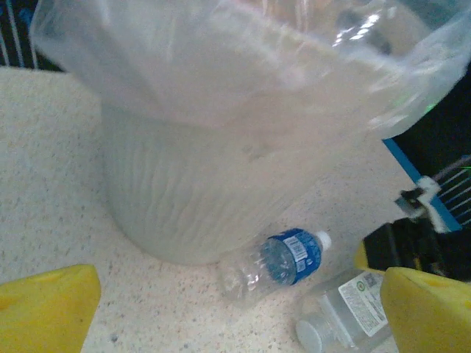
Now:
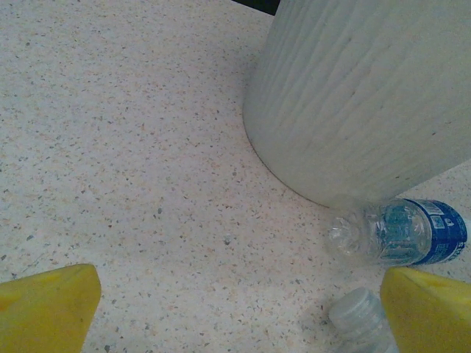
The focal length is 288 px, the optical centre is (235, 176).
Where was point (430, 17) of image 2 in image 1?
[191, 167]
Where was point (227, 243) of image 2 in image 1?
[115, 339]
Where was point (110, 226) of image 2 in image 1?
out of view
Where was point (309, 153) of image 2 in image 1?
[165, 238]
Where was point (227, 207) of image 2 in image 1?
[108, 304]
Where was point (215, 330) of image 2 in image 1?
out of view
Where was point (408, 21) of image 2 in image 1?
[180, 168]
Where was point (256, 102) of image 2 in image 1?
[113, 198]
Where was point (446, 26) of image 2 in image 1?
[204, 172]
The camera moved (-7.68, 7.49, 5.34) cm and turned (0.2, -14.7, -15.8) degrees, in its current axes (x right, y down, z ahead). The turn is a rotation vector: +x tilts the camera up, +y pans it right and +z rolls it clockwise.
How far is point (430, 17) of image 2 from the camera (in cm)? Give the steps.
Match in image 1: (191, 167)
Lens distortion: small
With the camera's turn undone = (191, 167) rotated by (-0.2, 14.7, 15.8) degrees = (268, 167)
Shift in x = 268 - 430 = -162 px
Pixels from centre = 268 - 235 = 33 px
Depth = (focal length · move right - pixels from centre · move ahead) / shift = (288 · (-7.68) - 33 · 5.34) / (-162) = (-2211.84 - 176.22) / (-162) = -2388.06 / (-162) = 14.7 cm
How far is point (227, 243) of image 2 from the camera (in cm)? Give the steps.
Match in image 1: (115, 339)
Lens distortion: small
With the camera's turn undone = (115, 339) rotated by (-0.2, 14.7, 15.8) degrees = (158, 300)
Shift in x = 158 - 227 = -69 px
Pixels from centre = 158 - 235 = -77 px
Depth = (focal length · move right - pixels from centre · move ahead) / shift = (288 · (-7.68) - (-77) · 5.34) / (-69) = (-2211.84 - (-411.18)) / (-69) = -1800.66 / (-69) = 26.1 cm
